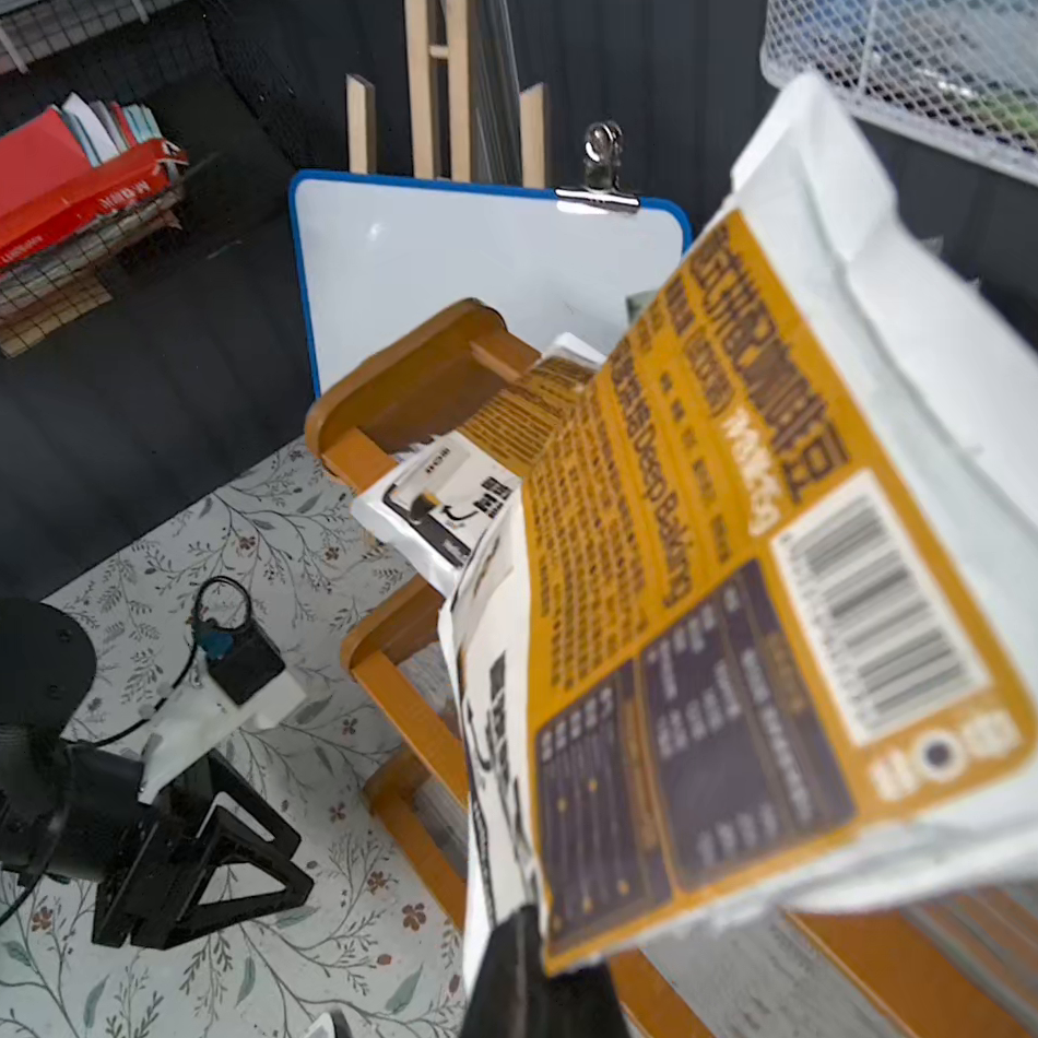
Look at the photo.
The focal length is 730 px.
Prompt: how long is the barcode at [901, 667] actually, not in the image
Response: 2.3 centimeters

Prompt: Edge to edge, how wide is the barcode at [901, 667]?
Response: 1.3 centimeters

